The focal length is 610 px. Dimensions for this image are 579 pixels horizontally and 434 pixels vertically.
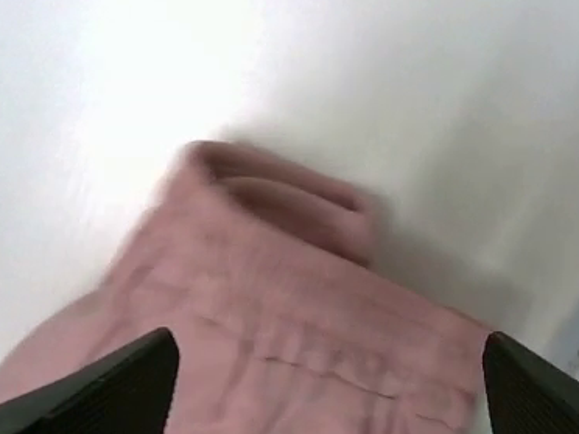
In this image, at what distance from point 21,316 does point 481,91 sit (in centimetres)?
23.9

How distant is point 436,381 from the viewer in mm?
243

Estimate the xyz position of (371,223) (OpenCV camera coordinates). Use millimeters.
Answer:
(36, 3, 269)

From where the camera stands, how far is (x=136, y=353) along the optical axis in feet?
0.417

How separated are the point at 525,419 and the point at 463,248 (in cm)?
17.0

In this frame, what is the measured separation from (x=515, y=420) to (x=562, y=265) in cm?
17.5

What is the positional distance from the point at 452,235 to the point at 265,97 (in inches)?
4.00

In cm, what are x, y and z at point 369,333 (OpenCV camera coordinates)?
(3.2, 4.7, 24.0)

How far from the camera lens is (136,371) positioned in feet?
0.400

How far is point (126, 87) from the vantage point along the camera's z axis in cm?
27.6

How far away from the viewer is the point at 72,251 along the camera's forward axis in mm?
295

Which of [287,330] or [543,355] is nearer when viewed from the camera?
[287,330]

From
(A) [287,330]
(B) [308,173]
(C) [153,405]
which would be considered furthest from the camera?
(B) [308,173]

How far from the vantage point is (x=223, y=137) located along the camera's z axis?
275mm

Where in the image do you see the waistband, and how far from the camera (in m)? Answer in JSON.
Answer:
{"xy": [341, 304], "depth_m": 0.237}

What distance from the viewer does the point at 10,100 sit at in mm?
284

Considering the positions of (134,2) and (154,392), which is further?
(134,2)

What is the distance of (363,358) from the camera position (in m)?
0.243
